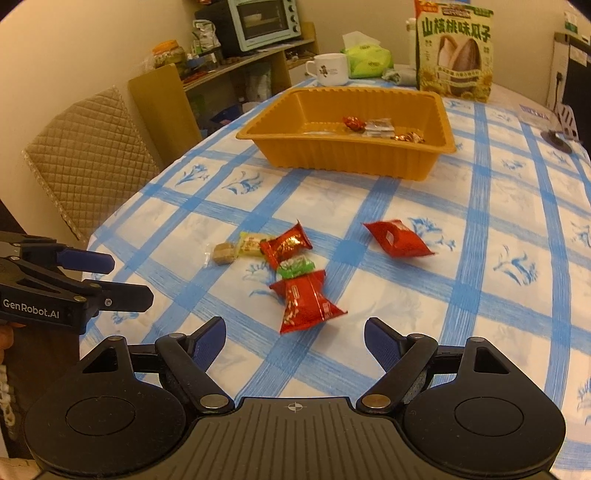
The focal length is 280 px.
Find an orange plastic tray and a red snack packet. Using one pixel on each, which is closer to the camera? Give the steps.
Orange plastic tray: at (284, 122), depth ≈ 42.6 cm
Red snack packet: at (399, 240), depth ≈ 22.8 cm
Depths: 22.8 < 42.6
Closer: red snack packet
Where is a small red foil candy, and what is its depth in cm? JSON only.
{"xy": [308, 307], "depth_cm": 20.2}
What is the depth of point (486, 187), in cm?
29.8
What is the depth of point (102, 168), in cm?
80.3
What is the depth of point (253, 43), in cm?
99.0
